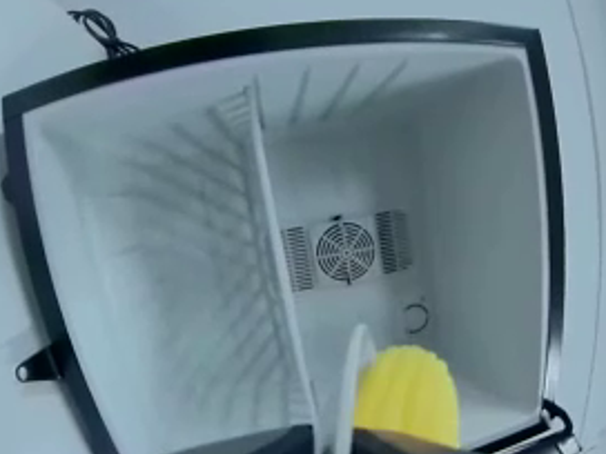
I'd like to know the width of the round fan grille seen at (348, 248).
~0.080 metres
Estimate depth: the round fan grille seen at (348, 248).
~0.453 metres
